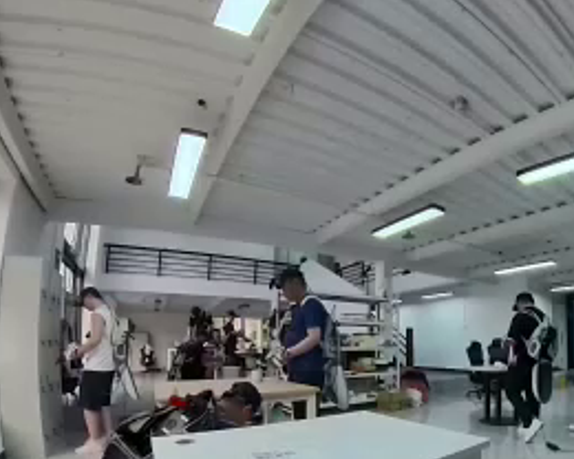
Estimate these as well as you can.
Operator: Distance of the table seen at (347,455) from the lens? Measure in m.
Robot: The photo places the table seen at (347,455) at a depth of 0.65 meters.
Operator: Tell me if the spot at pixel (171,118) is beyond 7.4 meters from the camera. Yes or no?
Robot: No.
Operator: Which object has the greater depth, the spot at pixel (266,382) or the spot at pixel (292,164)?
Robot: Depth comparison of the spot at pixel (266,382) and the spot at pixel (292,164): the farther is the spot at pixel (292,164).
